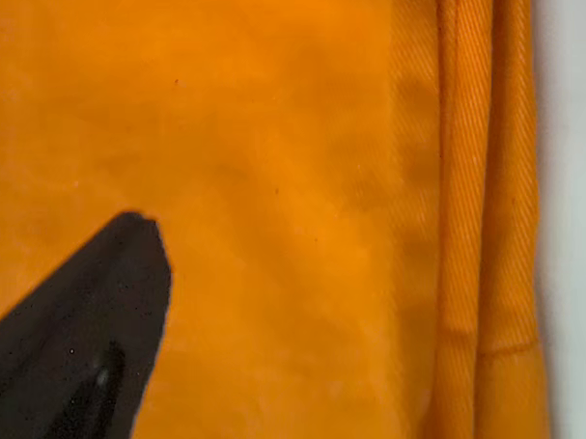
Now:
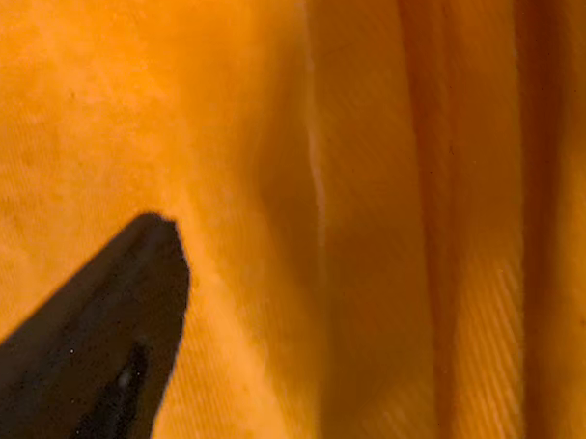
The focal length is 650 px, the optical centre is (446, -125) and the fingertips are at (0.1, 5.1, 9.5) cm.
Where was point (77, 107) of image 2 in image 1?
[179, 90]
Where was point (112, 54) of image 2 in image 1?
[221, 52]
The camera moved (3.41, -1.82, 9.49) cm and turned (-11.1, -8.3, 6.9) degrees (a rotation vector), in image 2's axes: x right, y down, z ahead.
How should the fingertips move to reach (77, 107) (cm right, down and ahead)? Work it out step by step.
In image 1: (179, 90)
Lens distortion: small
Without the rotation = (179, 90) rotated by (11.1, 8.3, -6.9) degrees = (311, -27)
Shift in x = 311 - 77 = 234 px
Pixels from centre = 311 - 446 = -135 px
Depth = (focal length * move right - pixels from centre * move ahead) / shift = (650 * 3.41 - (-135) * 9.49) / 234 = (2216.5 - (-1281.15)) / 234 = 3497.65 / 234 = 14.9 cm
Right of the camera: about -8.4 cm
Down from the camera: about 5.0 cm
From the fingertips = (right, down, depth) - fingertips = (-8.4, 5.0, 14.9) - (0.1, 5.1, 9.5) = (-8.5, -0.1, 5.4) cm
Would the fingertips close on that exact spot? no
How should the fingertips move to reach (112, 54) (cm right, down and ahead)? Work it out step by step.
In image 1: (221, 52)
Lens distortion: small
Without the rotation = (221, 52) rotated by (11.1, 8.3, -6.9) degrees = (342, -64)
Shift in x = 342 - 112 = 230 px
Pixels from centre = 342 - 446 = -104 px
Depth = (focal length * move right - pixels from centre * move ahead) / shift = (650 * 3.41 - (-104) * 9.49) / 230 = (2216.5 - (-986.96)) / 230 = 3203.46 / 230 = 13.9 cm
Right of the camera: about -7.1 cm
Down from the camera: about 3.6 cm
From the fingertips = (right, down, depth) - fingertips = (-7.1, 3.6, 13.9) - (0.1, 5.1, 9.5) = (-7.2, -1.5, 4.4) cm
Would the fingertips close on that exact spot? no
